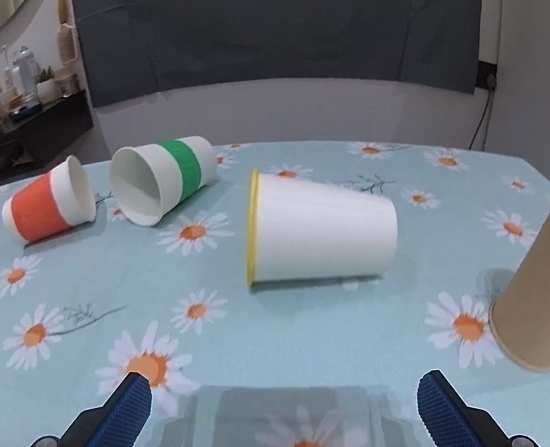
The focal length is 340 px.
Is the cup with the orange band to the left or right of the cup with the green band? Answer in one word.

Left

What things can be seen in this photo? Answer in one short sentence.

There are three white cups with coloured bands or rims, a brown cup-like object, a flowered tablecloth, a dark hanging cloth and a shelf with small items.

When you look at this photo, can you tell me which of the two, the green-banded cup @ (163, 180) or the yellow-rimmed white cup @ (320, 235), is positioned farther away from the camera that took it? Reply in plain English.

Out of the green-banded cup @ (163, 180) and the yellow-rimmed white cup @ (320, 235), the one further from the camera is the green-banded cup.

What's the distance to the orange-banded cup @ (50, 210) from the camera position? Answer in inches. No need to be exact. Reply in plain English.

The z-distance from the camera to the orange-banded cup @ (50, 210) is 11 inches.

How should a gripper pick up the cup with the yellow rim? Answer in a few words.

Gently by its sides, without crushing it.

